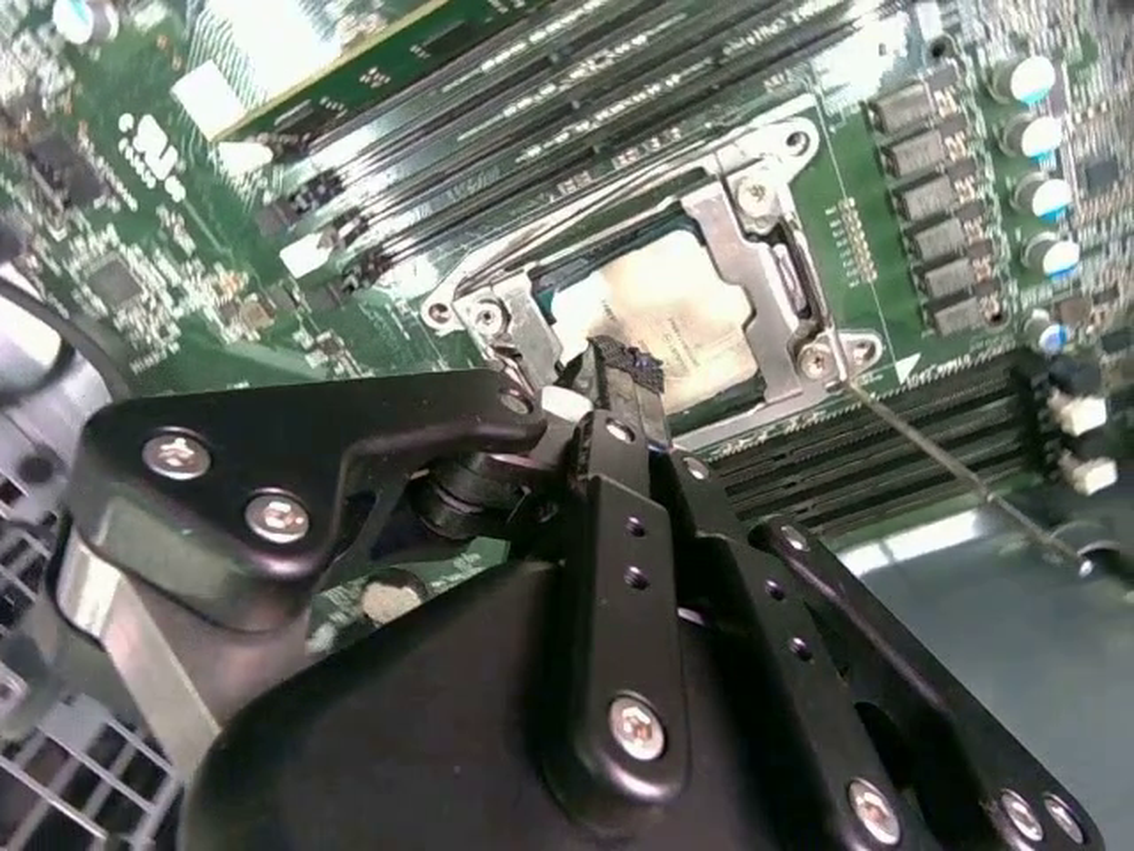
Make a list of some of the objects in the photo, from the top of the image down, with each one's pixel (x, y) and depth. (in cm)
green RAM module: [419, 38], 12.8 cm
silver cylindrical capacitor: [1025, 80], 14.1 cm
silver cylindrical capacitor: [1030, 135], 14.5 cm
silver cylindrical capacitor: [1042, 195], 15.1 cm
metal CPU socket bracket: [745, 217], 16.3 cm
silver cylindrical capacitor: [1049, 254], 15.7 cm
silver cylindrical capacitor: [1046, 335], 16.7 cm
metal wire grid: [85, 779], 21.2 cm

